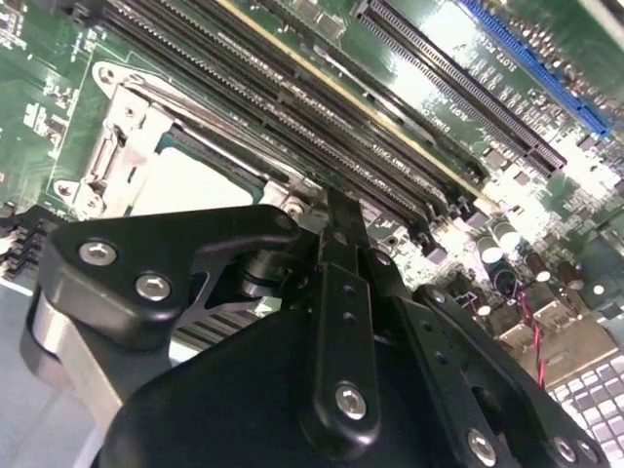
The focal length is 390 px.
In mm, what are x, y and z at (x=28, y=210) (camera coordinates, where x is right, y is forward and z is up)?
(-123, 166, 10)

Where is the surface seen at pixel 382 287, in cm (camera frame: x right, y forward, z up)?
(2.0, 10.9, -1.6)

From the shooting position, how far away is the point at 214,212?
101mm

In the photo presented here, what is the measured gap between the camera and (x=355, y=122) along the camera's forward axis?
0.14m

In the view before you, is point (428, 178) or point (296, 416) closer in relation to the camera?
point (296, 416)

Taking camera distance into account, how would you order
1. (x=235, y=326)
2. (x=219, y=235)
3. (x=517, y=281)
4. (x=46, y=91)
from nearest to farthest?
1. (x=219, y=235)
2. (x=46, y=91)
3. (x=517, y=281)
4. (x=235, y=326)

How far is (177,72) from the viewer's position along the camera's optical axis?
0.13m

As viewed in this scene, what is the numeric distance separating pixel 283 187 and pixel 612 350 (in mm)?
146

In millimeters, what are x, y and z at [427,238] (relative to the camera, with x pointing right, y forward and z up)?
(46, 153, -3)

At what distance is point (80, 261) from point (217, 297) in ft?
0.14

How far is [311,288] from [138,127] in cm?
9.3

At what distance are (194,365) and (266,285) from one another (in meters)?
0.05

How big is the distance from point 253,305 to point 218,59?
0.270ft

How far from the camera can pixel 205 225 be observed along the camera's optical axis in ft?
0.31

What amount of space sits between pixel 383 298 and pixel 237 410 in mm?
53

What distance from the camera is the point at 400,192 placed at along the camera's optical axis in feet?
0.51

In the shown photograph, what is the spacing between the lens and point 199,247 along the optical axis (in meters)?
0.09

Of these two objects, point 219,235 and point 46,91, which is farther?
point 46,91

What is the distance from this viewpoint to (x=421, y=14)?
12.0 centimetres

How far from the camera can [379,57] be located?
12.8 centimetres

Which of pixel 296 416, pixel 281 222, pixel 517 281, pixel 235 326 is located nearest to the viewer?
pixel 296 416

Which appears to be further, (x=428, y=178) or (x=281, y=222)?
(x=428, y=178)

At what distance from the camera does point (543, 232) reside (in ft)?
0.54
